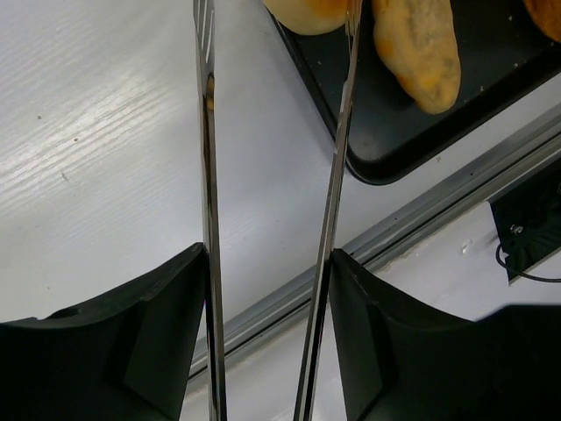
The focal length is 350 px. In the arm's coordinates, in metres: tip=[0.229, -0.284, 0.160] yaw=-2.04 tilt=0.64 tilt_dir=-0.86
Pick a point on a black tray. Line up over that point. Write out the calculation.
Black tray: at (507, 57)
Going straight down, the gripper lands at: (225, 183)
Offset right in the picture ≈ 0.261 m
Offset up in the picture ≈ 0.108 m
Picture right, in the arm's axes = (cos(yaw), sin(yaw)) = (cos(-2.04), sin(-2.04)) = (-0.452, -0.892)
Picture up, in the arm's axes = (-sin(yaw), cos(yaw)) = (0.892, -0.452)
Move = offset right · picture right + offset up · picture up = 0.261 · (-0.452, -0.892) + 0.108 · (0.892, -0.452) = (-0.022, -0.282) m
Goal = tip + move = (0.229, -0.284) + (-0.022, -0.282) = (0.207, -0.566) m
Length of the move = √((-0.022)² + (-0.282)²) = 0.283 m
Lined up before moving (within 0.02 m)? 0.283 ≥ 0.02, so no
